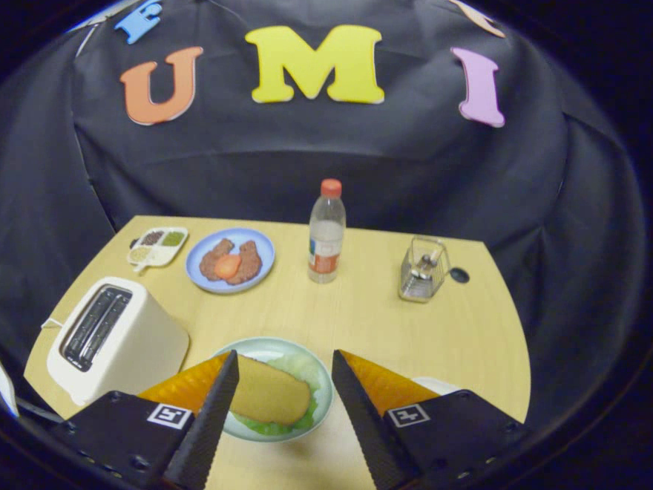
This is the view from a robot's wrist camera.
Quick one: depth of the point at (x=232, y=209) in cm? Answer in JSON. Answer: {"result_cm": 73.5}
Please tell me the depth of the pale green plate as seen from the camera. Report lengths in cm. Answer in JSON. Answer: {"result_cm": 33.2}
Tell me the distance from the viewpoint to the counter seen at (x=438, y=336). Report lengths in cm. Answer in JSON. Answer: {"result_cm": 38.1}
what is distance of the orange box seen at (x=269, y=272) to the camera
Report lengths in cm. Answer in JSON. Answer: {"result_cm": null}
